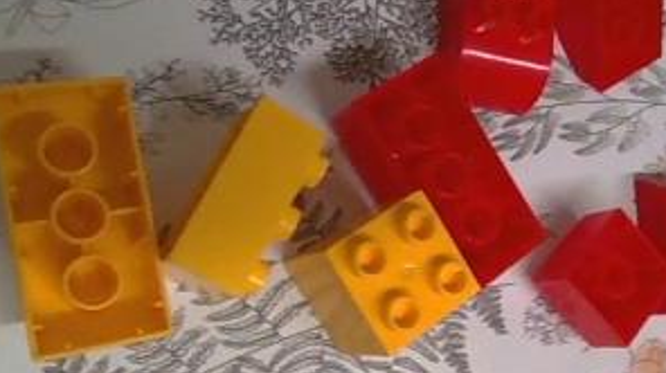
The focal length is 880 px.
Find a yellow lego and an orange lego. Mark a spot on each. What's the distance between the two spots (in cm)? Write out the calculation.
Yellow lego: at (66, 147), depth ≈ 20.8 cm
Orange lego: at (241, 214), depth ≈ 21.3 cm
Offset across the image ≈ 4.4 cm
Depth offset = 21.3 - 20.8 = 0.5 cm
Total distance = sqrt(offset across the image^2 + depth offset^2) = sqrt(4.4^2 + 0.5^2) = 4.4 cm
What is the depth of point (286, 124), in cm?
22.0
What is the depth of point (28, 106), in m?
0.205
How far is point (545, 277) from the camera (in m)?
0.274
